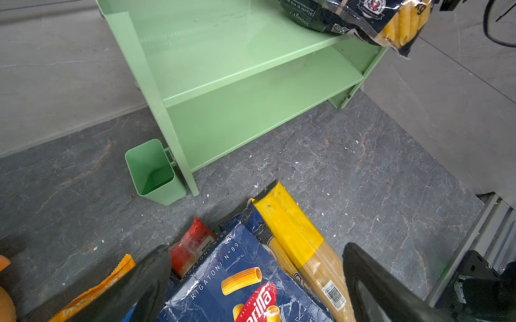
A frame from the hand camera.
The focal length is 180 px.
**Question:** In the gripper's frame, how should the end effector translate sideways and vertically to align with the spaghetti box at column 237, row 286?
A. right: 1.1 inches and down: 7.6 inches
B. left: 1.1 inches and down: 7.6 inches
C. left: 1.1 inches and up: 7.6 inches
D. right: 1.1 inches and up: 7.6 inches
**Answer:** B

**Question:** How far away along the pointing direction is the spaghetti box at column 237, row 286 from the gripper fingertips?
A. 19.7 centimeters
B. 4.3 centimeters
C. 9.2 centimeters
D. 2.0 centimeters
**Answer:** C

